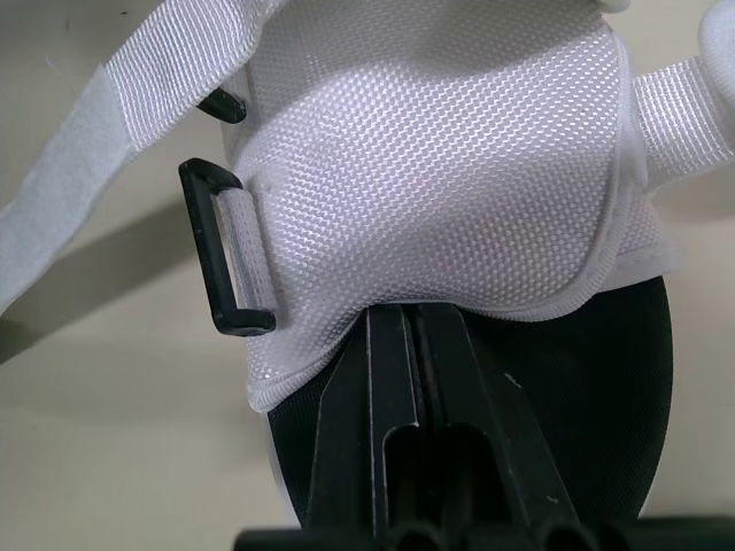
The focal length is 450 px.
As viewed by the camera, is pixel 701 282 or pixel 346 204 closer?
pixel 346 204

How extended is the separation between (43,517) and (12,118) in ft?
0.429

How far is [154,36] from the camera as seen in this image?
0.268 feet

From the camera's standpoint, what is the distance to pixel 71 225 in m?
0.100

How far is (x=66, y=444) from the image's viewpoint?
0.360 ft

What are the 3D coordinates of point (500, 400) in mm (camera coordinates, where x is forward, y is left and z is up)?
(64, -19, -18)

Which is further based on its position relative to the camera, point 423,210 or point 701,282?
point 701,282

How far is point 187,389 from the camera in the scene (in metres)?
0.113

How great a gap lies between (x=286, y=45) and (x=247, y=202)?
3.4 centimetres

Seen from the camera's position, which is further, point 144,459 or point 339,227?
point 144,459

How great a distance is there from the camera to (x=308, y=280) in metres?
0.086

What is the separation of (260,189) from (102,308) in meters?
0.065

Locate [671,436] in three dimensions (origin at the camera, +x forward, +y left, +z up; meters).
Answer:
(0.098, -0.067, -0.035)

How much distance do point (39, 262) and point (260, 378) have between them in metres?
0.061

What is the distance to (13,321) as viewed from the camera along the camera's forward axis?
0.124 m

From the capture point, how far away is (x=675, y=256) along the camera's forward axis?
9.9 cm

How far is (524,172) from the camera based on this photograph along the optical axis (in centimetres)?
8.2

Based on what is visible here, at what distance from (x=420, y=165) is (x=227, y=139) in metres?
0.050

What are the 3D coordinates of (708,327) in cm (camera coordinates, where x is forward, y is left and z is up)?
(10.7, -8.2, -1.2)

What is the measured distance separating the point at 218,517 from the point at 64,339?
65 millimetres

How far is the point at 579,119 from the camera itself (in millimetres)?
83
